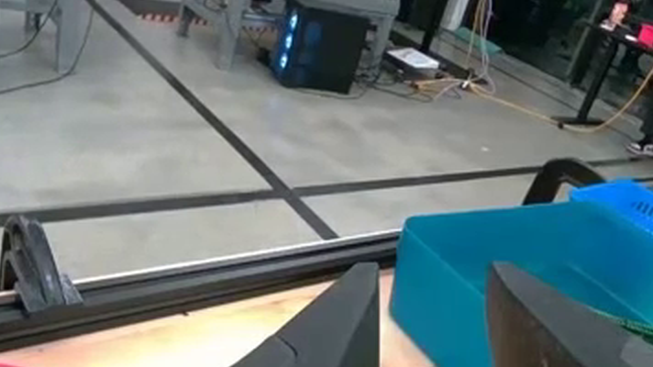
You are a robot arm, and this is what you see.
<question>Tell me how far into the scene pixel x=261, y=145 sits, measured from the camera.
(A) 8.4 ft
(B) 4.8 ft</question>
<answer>(A)</answer>
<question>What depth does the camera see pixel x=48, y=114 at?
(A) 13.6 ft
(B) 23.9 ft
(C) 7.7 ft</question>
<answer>(C)</answer>
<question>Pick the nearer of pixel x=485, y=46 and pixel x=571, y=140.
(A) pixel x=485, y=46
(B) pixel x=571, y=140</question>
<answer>(B)</answer>
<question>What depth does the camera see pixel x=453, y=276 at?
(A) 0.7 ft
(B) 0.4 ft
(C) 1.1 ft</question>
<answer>(C)</answer>
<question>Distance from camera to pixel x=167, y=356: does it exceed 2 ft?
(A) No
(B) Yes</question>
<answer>(A)</answer>
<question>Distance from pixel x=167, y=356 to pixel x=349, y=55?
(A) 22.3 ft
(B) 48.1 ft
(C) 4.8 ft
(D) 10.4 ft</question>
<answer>(D)</answer>
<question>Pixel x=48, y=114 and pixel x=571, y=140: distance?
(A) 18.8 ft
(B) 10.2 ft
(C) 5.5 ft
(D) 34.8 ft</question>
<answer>(B)</answer>
